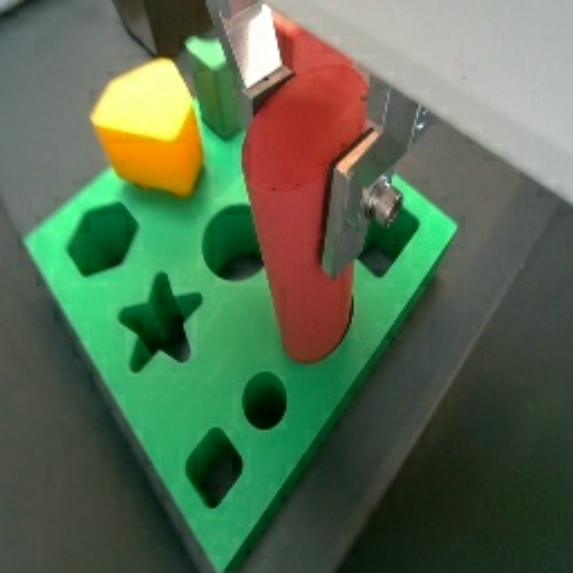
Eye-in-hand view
Query: how far is pixel (258,88) from pixel (540,410) in real life
Tell me briefly.
Result: roughly 18.4 cm
Query: Depth reading at pixel (130,305)? Tell me briefly.
Result: 23.8 cm, roughly.
Query: In the actual world, pixel (428,551) is how far from pixel (341,457)? Tell me briefly.
Result: Just about 7.4 cm.
Query: Distance from pixel (130,305) to pixel (130,498)? Tell me briefly.
Result: ~9.4 cm
